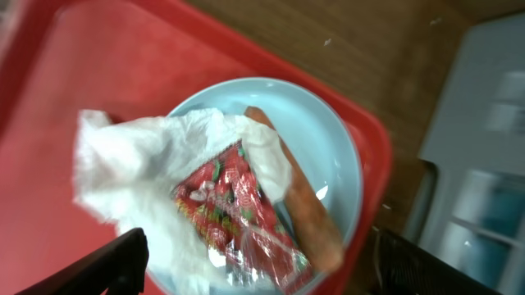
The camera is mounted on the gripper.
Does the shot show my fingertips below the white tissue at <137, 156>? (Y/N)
Y.

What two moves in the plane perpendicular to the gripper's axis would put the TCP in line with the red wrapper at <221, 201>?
To line the gripper up with the red wrapper at <221, 201> in its own frame, it should move 1.0 in to the left and 1.5 in down.

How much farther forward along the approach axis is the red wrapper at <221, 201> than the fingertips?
Only counting the approach direction, the red wrapper at <221, 201> is forward of the fingertip plane by 2.9 in.

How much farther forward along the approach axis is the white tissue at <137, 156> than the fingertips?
Only counting the approach direction, the white tissue at <137, 156> is forward of the fingertip plane by 2.5 in.

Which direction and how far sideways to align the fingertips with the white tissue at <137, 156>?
The lateral shift required before the jaws line up with the white tissue at <137, 156> is 2.8 in to the left.

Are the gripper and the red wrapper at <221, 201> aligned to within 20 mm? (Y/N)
N

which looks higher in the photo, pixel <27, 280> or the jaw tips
The jaw tips are higher in the photo.

